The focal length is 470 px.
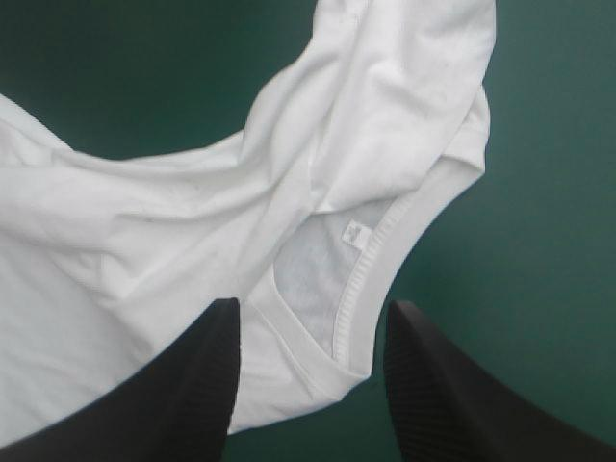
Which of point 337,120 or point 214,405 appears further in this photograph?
point 337,120

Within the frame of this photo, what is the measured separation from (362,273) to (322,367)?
0.216 ft

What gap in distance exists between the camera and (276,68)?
1.091ft

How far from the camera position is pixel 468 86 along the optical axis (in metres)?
0.30

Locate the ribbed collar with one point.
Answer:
(371, 283)

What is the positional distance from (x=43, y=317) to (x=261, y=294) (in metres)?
0.17

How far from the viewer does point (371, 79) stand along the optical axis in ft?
1.04

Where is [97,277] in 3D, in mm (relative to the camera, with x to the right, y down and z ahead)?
(-150, 49, 343)

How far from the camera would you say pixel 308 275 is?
1.026 ft

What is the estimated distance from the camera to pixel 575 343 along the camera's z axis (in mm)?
278

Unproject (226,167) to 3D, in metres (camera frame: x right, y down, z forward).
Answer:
(-0.055, -0.028, 0.328)

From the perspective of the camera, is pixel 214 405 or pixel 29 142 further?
pixel 29 142

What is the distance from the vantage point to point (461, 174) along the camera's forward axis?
0.30m

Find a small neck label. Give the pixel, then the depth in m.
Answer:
(356, 232), 0.308 m

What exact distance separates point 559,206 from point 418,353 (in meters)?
0.23

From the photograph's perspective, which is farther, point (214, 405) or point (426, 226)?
point (426, 226)

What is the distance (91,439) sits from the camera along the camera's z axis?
0.206 ft

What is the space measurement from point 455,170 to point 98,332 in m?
0.27

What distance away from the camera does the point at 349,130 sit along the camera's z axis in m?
0.31
